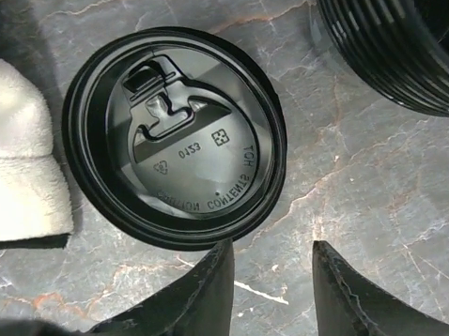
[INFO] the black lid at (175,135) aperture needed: 3.6 in
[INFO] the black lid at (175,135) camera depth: 6.9 in
